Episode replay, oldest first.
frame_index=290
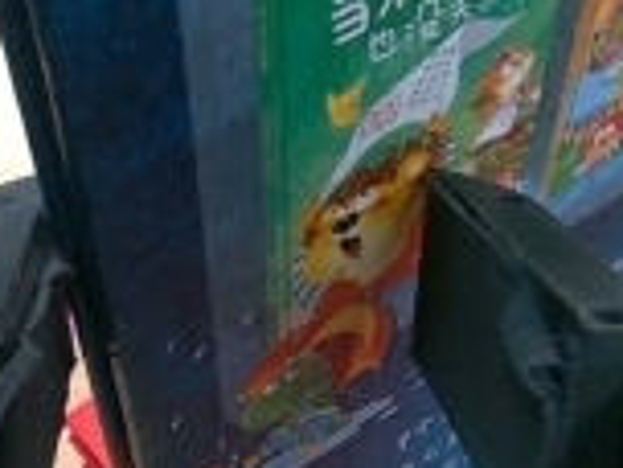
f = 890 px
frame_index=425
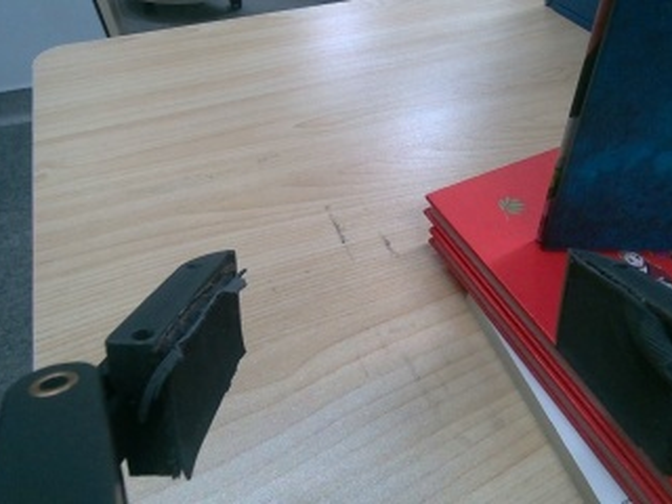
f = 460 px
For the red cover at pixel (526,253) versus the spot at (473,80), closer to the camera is the red cover at pixel (526,253).
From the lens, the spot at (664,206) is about 176 mm away.
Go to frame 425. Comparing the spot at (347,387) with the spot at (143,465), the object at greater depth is the spot at (347,387).
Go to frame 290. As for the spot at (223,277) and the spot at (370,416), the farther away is the spot at (370,416).
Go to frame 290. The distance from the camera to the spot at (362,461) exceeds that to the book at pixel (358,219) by 37 mm.
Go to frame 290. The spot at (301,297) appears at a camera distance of 98 mm.
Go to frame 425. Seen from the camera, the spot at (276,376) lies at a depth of 193 mm.
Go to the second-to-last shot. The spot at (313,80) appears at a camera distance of 83 mm.
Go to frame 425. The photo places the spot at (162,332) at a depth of 67 mm.
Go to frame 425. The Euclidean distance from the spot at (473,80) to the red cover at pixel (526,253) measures 207 mm.
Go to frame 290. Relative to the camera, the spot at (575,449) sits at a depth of 75 mm.
